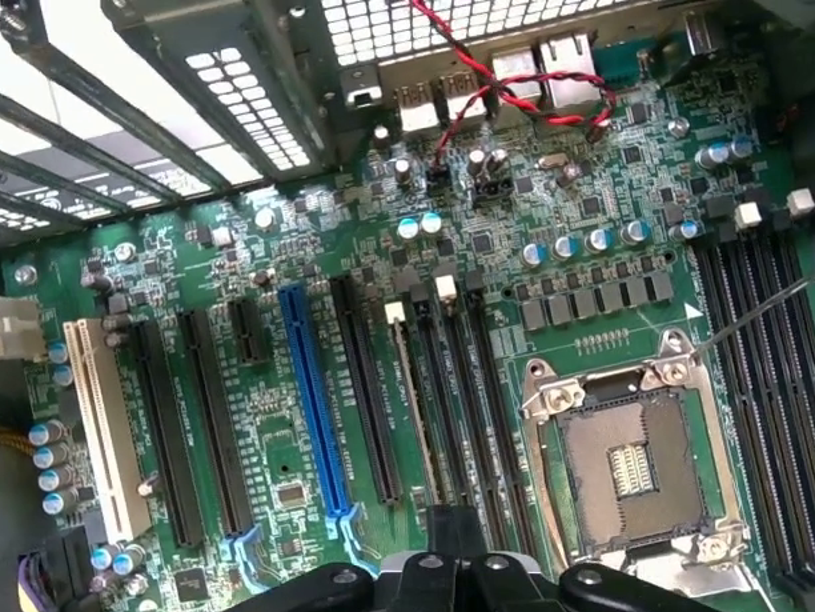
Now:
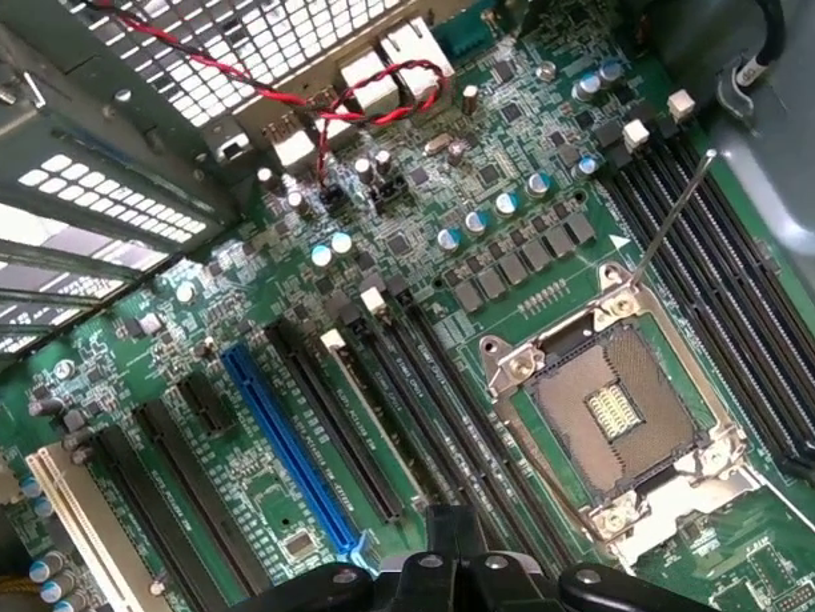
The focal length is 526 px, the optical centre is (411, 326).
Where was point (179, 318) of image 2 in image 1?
[249, 240]
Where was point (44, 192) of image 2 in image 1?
[200, 78]
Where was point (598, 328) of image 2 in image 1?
[644, 387]
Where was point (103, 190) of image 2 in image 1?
[248, 94]
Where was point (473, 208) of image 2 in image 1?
[565, 233]
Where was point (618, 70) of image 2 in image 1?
[749, 149]
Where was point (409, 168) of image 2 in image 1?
[517, 174]
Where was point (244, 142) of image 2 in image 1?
[377, 95]
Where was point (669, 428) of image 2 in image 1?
[678, 504]
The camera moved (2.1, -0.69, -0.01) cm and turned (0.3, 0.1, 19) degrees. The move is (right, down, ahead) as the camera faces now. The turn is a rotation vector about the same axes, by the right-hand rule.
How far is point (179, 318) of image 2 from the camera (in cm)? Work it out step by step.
Match in image 1: (249, 240)
Lens distortion: small
With the camera's turn undone = (249, 240) rotated by (-0.3, -0.1, -19) degrees = (229, 300)
Disparity in x = 229 - 179 = 50 px
Pixels from centre = 229 - 411 = -182 px
Depth = (focal length * move right - pixels from centre * move ahead) / disparity = (526 * 2.1 - (-182) * (-0.01)) / 50 = (1104.6 - 1.82) / 50 = 1102.78 / 50 = 22.1 cm
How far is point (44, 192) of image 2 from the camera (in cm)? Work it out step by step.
Match in image 1: (200, 78)
Lens distortion: small
With the camera's turn undone = (200, 78) rotated by (-0.3, -0.1, -19) degrees = (131, 163)
Disparity in x = 131 - 44 = 87 px
Pixels from centre = 131 - 411 = -280 px
Depth = (focal length * move right - pixels from centre * move ahead) / disparity = (526 * 2.1 - (-280) * (-0.01)) / 87 = (1104.6 - 2.8) / 87 = 1101.8 / 87 = 12.7 cm
